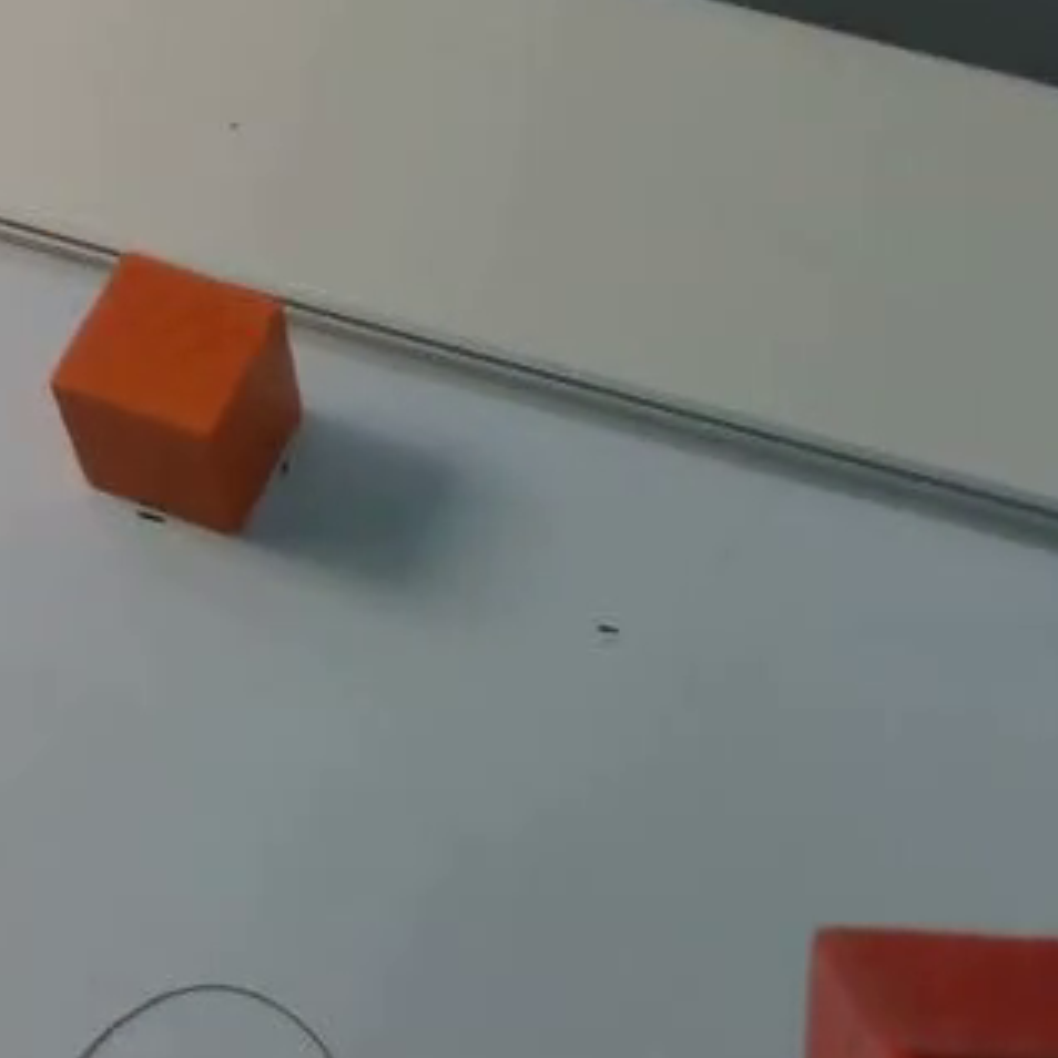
How far is the orange cube located at 174,377 from me, looking through this camera? Report lengths in cm. Tell me briefly. It's about 54.7 centimetres away.
Any idea how wide the orange cube located at 174,377 is? Report lengths in cm. Tell me briefly. Around 6.9 centimetres across.
